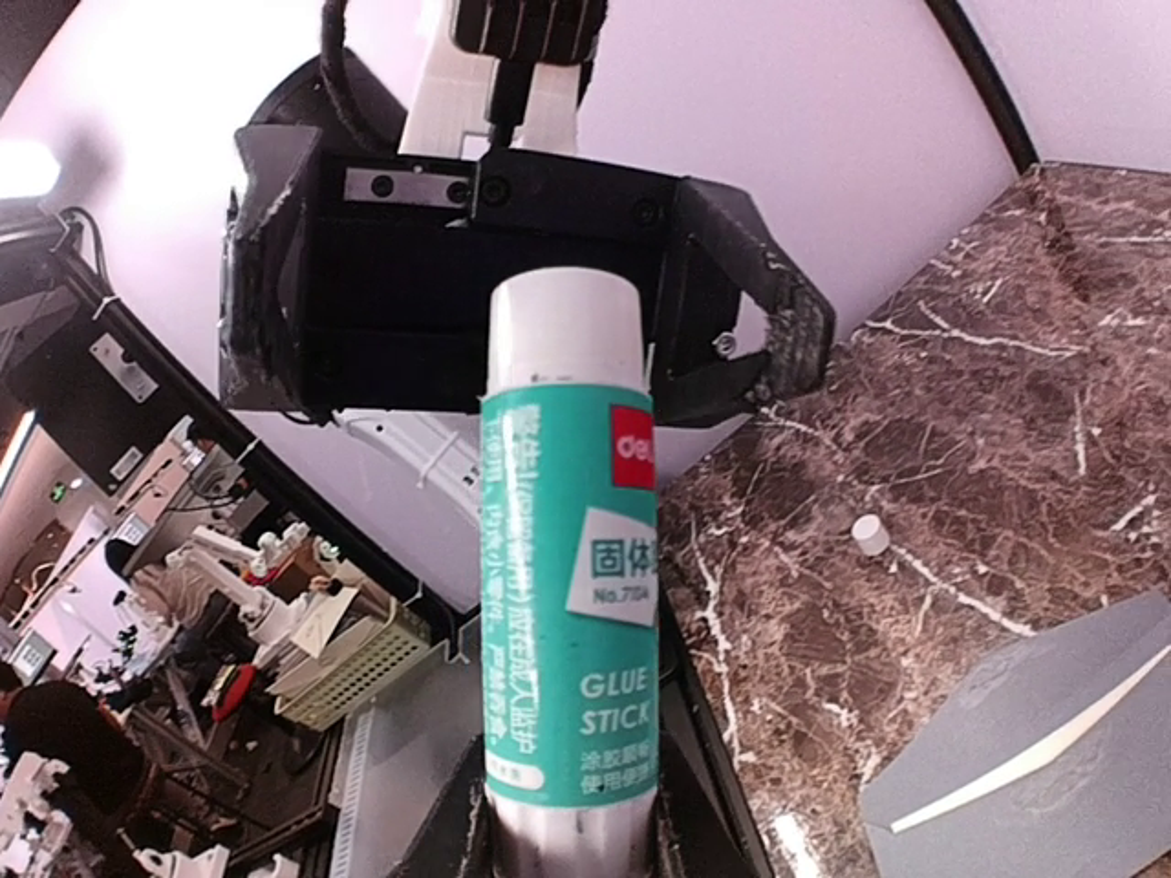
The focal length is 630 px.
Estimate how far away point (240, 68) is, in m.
0.53
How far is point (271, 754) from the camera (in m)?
2.75
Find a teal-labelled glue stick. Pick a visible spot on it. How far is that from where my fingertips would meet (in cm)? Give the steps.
Where the fingertips would meet: at (570, 758), depth ≈ 9.4 cm
Teal-labelled glue stick: at (568, 449), depth ≈ 7.5 cm
Forward = object depth - fingertip depth = 7.5 - 9.4 = -1.9 cm
Right of the fingertips ≈ 0.0 cm
Down from the fingertips ≈ -5.1 cm
Distance = √(forward² + right² + down²) = √((-1.9)² + 0.0² + (-5.1)²) = 5.4 cm
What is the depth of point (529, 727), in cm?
7.0
